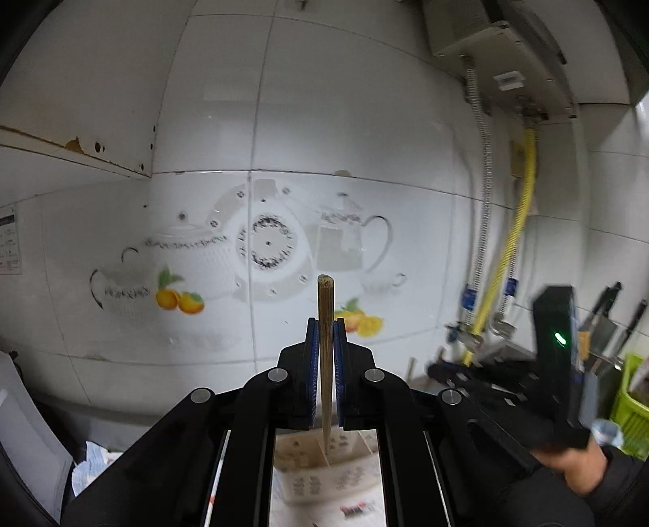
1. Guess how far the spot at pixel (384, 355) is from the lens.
404 mm
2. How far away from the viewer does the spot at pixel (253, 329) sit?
314 mm
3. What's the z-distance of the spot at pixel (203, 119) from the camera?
235 mm
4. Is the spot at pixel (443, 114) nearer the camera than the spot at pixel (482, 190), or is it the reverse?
The spot at pixel (443, 114)
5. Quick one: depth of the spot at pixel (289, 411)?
68 mm
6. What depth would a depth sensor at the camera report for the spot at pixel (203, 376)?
300 mm
